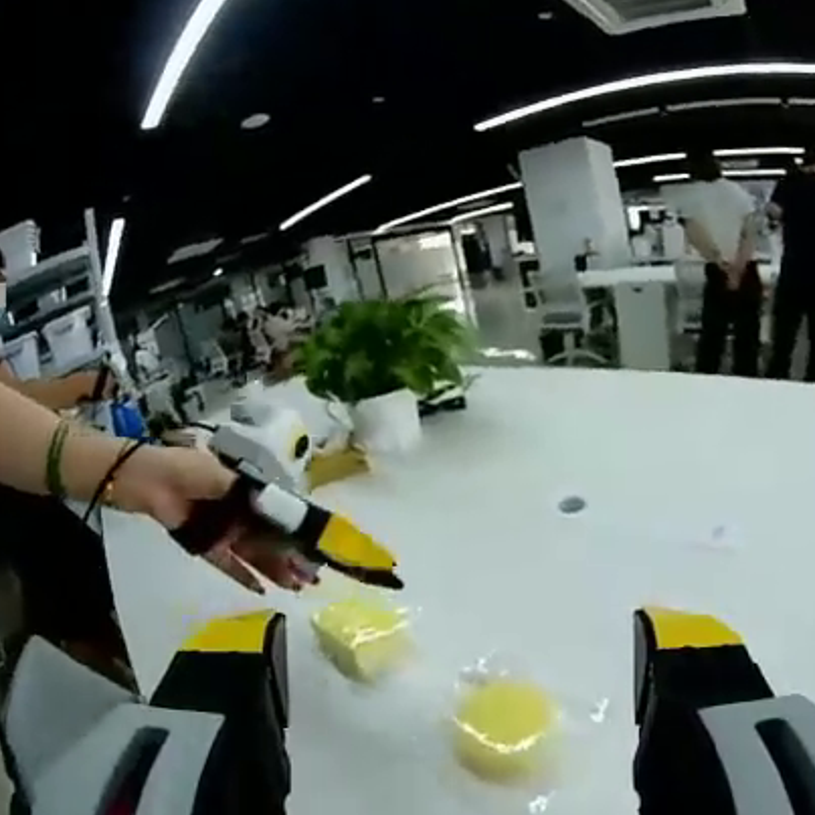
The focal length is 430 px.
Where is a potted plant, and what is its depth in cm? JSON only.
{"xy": [383, 354], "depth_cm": 79.3}
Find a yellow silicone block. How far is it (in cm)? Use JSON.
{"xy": [504, 720], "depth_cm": 27.4}
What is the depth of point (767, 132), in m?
3.518
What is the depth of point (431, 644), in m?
0.410
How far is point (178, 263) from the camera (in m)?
4.770
